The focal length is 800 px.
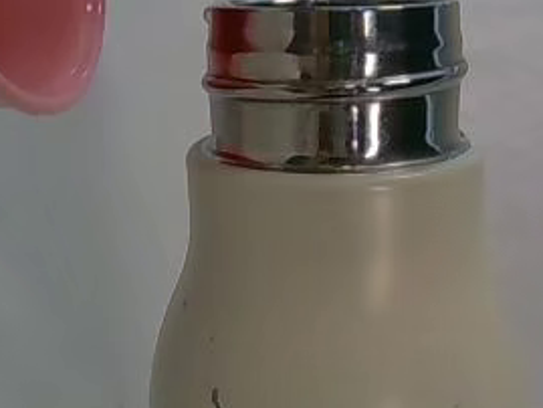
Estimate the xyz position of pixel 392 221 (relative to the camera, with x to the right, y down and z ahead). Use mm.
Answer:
(18, 3, 115)

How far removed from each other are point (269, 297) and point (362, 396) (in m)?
0.020

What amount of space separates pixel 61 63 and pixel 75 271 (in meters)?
0.195

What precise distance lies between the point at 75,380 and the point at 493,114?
1.321ft

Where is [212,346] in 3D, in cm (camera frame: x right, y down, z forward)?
(-0.9, 2.3, 12.5)

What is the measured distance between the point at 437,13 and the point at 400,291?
41 mm

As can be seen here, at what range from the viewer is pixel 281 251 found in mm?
117

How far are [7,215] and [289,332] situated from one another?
0.613 ft

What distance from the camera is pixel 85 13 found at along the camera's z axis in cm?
15.5

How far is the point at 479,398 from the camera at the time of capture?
0.125m

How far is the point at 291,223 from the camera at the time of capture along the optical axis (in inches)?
4.55

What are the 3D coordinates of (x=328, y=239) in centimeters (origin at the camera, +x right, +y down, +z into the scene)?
(0.8, 0.5, 11.5)

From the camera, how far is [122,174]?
15.40 inches

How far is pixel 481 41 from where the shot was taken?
2.046 ft

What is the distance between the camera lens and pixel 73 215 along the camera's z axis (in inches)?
13.11

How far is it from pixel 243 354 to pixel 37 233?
7.72 inches

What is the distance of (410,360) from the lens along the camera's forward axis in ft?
0.387

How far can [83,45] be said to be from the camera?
151 millimetres
